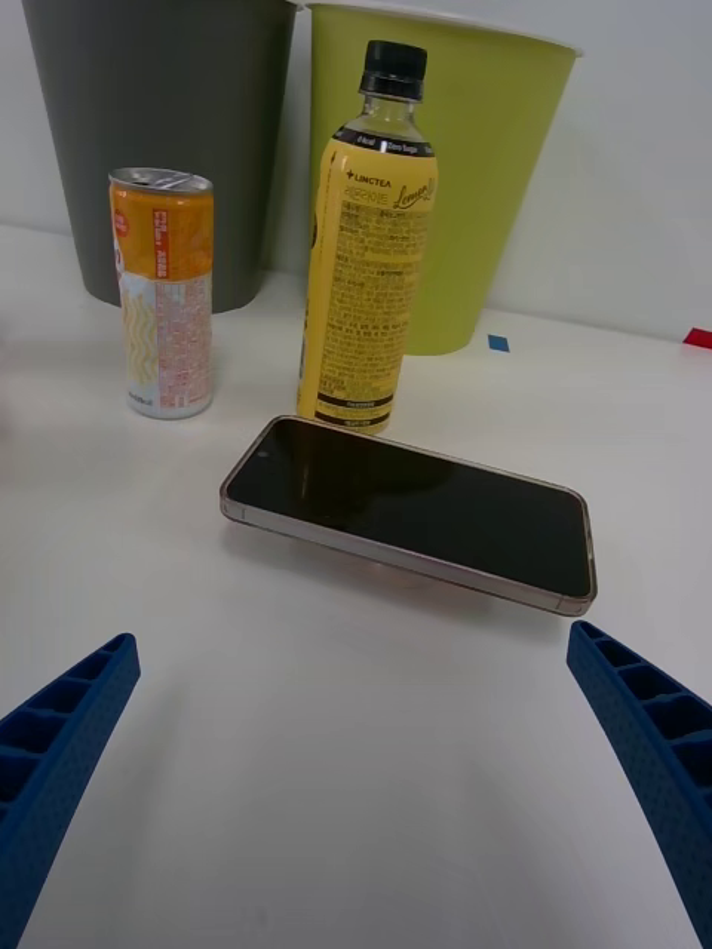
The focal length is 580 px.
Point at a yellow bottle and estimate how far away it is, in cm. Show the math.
Pixel: (368, 252)
Opposite edges: (314, 229), (424, 244)
Size in the image = √((424 − 314)² + (244 − 229)²) = 111 px
Real size ≈ 6.0 cm
Depth = focal length × real size / size in the image = 580 × 6.0 / 111 = 31.4 cm
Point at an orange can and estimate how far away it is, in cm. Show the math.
Pixel: (165, 289)
Opposite edges: (160, 169), (162, 418)
Size in the image = √((162 − 160)² + (418 − 169)²) = 249 px
Real size ≈ 13.9 cm
Depth = focal length × real size / size in the image = 580 × 13.9 / 249 = 32.4 cm
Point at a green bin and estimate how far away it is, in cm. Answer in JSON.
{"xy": [473, 165], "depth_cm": 41.5}
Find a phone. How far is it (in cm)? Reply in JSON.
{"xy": [407, 507], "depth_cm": 26.0}
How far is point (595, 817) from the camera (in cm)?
19.6
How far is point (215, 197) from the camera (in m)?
0.454
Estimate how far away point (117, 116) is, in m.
0.400
